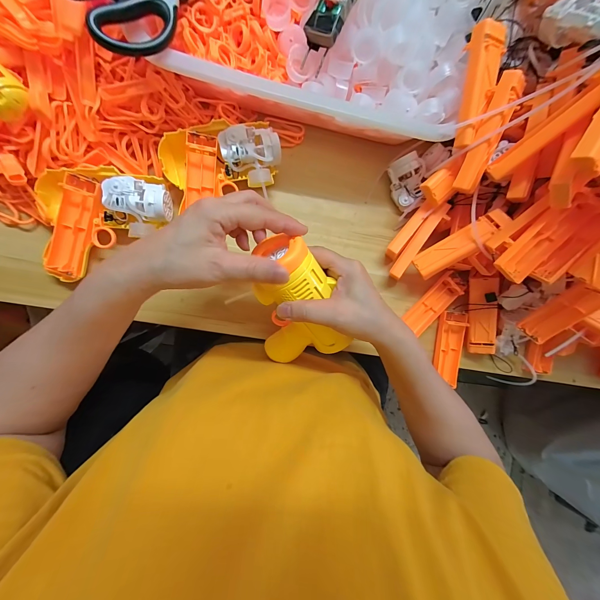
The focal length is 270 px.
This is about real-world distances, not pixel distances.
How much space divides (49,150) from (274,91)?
0.24 m

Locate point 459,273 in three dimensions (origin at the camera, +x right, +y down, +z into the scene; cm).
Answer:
(22.4, -3.7, 37.3)

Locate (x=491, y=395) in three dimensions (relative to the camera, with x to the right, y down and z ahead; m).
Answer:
(0.861, 0.427, 1.194)

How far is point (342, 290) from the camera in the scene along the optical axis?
25.8 centimetres

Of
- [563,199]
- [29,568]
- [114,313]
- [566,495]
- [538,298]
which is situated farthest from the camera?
[566,495]

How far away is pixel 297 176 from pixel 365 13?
171 millimetres

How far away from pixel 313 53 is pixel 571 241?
0.33 m

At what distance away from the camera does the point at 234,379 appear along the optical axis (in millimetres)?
265

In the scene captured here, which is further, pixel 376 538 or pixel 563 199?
pixel 563 199

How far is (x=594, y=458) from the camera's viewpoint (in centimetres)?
83.2

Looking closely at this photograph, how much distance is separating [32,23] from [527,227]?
50.5cm

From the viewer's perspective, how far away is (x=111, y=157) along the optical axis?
301 mm

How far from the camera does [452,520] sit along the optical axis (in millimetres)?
200

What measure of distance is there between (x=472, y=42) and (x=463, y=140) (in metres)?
0.09

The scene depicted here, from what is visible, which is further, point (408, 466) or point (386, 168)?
point (386, 168)

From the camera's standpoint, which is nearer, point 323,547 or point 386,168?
point 323,547

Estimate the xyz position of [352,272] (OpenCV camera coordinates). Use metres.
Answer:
(0.051, -0.027, 0.257)

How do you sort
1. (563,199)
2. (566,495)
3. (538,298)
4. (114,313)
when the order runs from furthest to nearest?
(566,495) → (538,298) → (563,199) → (114,313)

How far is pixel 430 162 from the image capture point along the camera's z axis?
1.142ft

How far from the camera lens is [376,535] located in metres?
0.17

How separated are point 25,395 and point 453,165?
469 mm

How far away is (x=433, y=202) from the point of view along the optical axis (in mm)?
328

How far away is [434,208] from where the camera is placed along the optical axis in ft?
1.09
